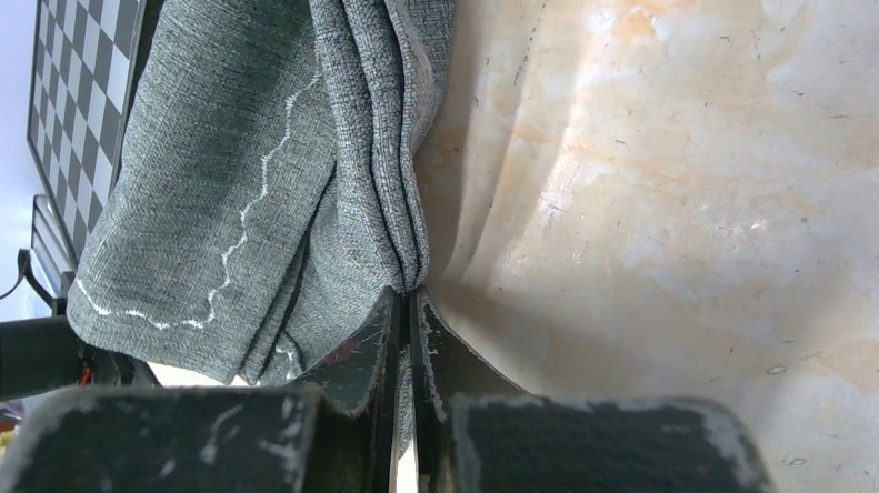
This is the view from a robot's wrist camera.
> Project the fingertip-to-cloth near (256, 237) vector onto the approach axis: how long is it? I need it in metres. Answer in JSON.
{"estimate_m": 0.030}
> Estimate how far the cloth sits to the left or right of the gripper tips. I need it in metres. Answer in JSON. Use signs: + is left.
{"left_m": 0.056}
